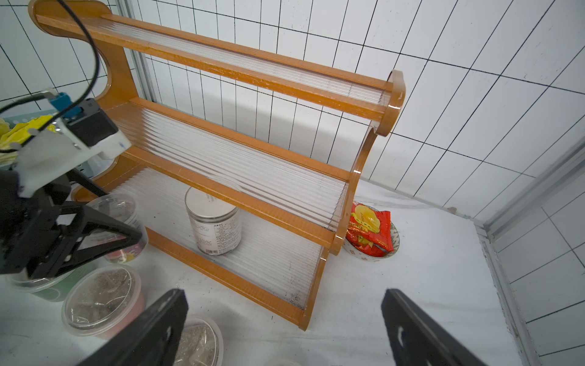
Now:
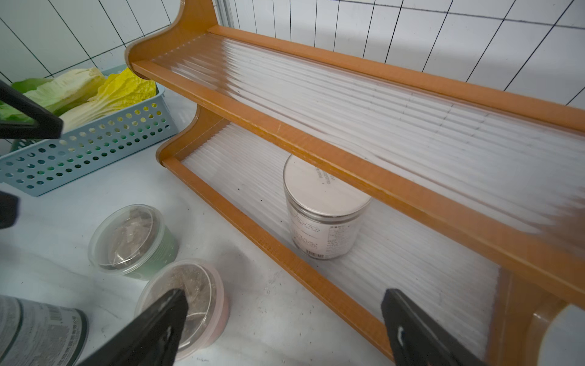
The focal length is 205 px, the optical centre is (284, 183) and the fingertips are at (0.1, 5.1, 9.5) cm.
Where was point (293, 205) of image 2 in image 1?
[191, 216]
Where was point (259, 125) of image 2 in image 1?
[166, 169]
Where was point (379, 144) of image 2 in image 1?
[245, 182]
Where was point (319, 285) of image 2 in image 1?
[214, 270]
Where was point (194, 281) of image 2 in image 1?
[116, 279]
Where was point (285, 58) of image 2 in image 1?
[189, 127]
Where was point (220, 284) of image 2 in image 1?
[139, 279]
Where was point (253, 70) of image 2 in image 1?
[165, 133]
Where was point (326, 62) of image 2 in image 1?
[215, 132]
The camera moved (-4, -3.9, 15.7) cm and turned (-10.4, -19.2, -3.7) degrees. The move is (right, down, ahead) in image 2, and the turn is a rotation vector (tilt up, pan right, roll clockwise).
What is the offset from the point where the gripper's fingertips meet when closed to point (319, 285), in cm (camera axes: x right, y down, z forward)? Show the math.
Match in image 1: (214, 270)
Lens distortion: small
Corrected for the turn = (214, 270) rotated by (10.4, 19.2, 3.7) degrees = (283, 223)
Parallax in y = 223 - 285 = -62 px
Pixels from centre = 223 - 183 = 40 px
Depth = (focal length × move down - pixels from centre × move ahead) / parallax = (205 × (-3.9) - 40 × 15.7) / (-62) = (-799.5 - 628) / (-62) = -1427.5 / (-62) = 23.0 cm
Right of the camera ≈ 4.0 cm
Down from the camera ≈ 10.8 cm
From the fingertips = (right, down, depth) - fingertips = (4.0, 10.8, 23.0) - (0.1, 5.1, 9.5) = (3.9, 5.7, 13.5) cm
Would the fingertips close on that exact spot? no
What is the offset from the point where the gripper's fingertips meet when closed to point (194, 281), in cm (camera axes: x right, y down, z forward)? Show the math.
Match in image 1: (116, 279)
Lens distortion: small
Corrected for the turn = (116, 279) rotated by (10.4, 19.2, 3.7) degrees = (211, 218)
Parallax in y = 218 - 281 = -63 px
Pixels from centre = 218 - 183 = 35 px
Depth = (focal length × move down - pixels from centre × move ahead) / parallax = (205 × (-3.9) - 35 × 15.7) / (-63) = (-799.5 - 549.5) / (-63) = -1349 / (-63) = 21.4 cm
Right of the camera ≈ -9.4 cm
Down from the camera ≈ 9.6 cm
From the fingertips = (right, down, depth) - fingertips = (-9.4, 9.6, 21.4) - (0.1, 5.1, 9.5) = (-9.5, 4.5, 11.9) cm
Would the fingertips close on that exact spot? no
